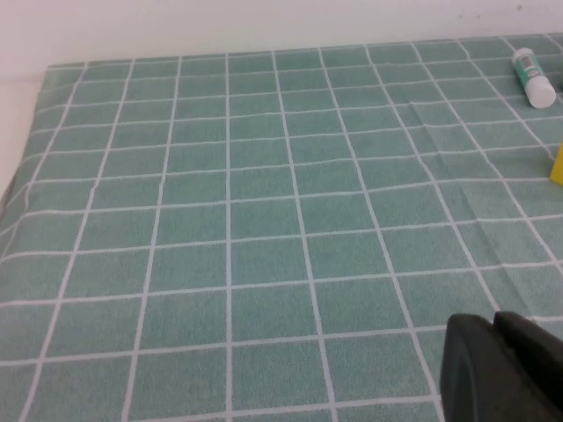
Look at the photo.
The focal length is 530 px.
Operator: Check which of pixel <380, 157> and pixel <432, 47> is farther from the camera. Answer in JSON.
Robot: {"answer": "pixel <432, 47>"}
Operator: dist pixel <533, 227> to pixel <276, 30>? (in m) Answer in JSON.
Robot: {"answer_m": 0.332}
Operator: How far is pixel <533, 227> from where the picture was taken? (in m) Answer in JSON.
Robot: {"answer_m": 0.336}
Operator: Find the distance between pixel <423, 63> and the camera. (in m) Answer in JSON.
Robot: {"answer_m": 0.525}
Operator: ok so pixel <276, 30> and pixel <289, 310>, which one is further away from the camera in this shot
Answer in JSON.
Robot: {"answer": "pixel <276, 30>"}
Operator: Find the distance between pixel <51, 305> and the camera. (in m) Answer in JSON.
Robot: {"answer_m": 0.297}
